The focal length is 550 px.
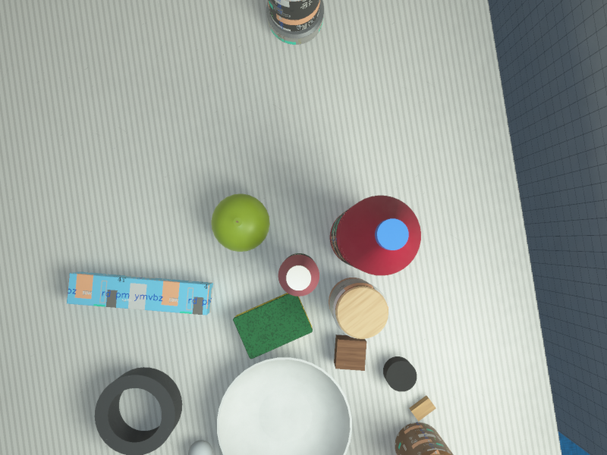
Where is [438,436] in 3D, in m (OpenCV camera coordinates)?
(0.189, 0.294, 0.778)

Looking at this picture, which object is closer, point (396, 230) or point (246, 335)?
point (396, 230)

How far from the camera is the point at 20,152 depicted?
837mm

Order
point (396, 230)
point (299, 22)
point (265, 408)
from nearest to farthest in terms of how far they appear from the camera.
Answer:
point (396, 230), point (299, 22), point (265, 408)

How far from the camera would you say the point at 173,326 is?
831mm

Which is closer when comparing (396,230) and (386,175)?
(396,230)

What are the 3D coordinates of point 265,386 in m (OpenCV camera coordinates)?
(-0.057, 0.237, 0.824)

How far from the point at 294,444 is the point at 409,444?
0.173 metres

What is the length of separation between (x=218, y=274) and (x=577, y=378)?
664 mm

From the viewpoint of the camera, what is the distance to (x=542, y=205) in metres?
1.020

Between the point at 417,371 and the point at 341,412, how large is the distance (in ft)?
0.431

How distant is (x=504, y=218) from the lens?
2.749 ft

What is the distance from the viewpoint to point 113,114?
33.05 inches

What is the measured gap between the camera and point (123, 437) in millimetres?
787

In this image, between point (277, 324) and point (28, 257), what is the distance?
0.390 meters

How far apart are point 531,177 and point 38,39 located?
34.71 inches

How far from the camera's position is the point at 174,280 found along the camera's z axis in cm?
80.8

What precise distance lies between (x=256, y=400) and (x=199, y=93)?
469 mm

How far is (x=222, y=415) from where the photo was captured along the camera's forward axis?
78.8cm

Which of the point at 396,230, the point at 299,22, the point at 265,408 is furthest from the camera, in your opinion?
the point at 265,408

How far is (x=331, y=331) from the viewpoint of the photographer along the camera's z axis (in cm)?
83.2

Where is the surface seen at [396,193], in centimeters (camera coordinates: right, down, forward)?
(14.1, -5.1, 83.8)
